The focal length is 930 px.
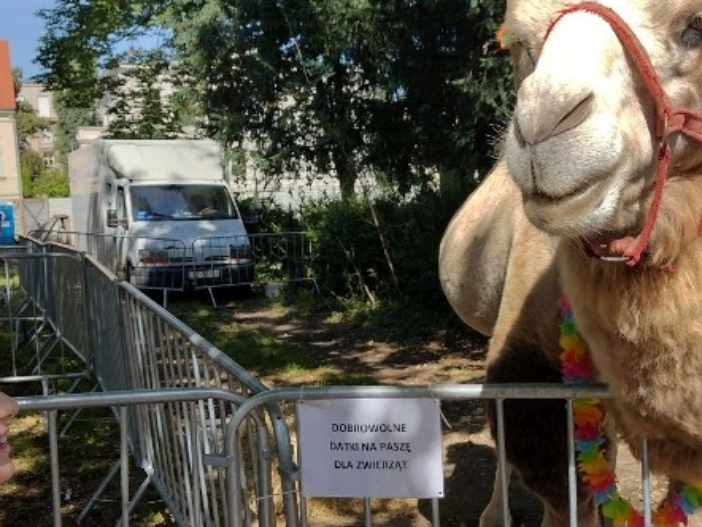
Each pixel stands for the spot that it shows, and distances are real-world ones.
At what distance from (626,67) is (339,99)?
11.0 metres

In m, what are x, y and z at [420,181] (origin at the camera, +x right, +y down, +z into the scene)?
(1.01, -1.18, 13.55)

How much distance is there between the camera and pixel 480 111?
31.5ft

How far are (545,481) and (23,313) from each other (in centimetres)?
949

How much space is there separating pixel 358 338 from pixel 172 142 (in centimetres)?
851

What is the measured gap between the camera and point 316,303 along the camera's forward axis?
1624 centimetres

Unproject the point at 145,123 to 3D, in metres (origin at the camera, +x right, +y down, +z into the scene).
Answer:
(-7.18, -4.90, 33.77)

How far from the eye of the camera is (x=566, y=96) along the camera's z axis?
207 centimetres

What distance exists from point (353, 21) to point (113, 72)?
978 inches

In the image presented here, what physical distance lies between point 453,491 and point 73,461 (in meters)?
2.98

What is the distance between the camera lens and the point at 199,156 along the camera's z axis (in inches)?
765

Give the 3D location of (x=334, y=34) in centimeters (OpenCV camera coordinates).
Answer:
(-18, -261, 1089)

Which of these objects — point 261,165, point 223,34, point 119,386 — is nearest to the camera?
point 119,386

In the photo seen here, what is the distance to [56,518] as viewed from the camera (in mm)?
2822

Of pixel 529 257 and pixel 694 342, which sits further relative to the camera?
pixel 529 257

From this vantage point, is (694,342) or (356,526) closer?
(694,342)

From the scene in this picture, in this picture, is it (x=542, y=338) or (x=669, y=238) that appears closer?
(x=669, y=238)

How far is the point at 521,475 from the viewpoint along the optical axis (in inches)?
131

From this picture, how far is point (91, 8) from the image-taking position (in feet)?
101

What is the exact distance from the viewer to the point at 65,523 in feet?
19.3

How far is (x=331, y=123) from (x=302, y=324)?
10.9 ft

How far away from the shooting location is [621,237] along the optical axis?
2272mm

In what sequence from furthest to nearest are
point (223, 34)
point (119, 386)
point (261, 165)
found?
1. point (261, 165)
2. point (223, 34)
3. point (119, 386)
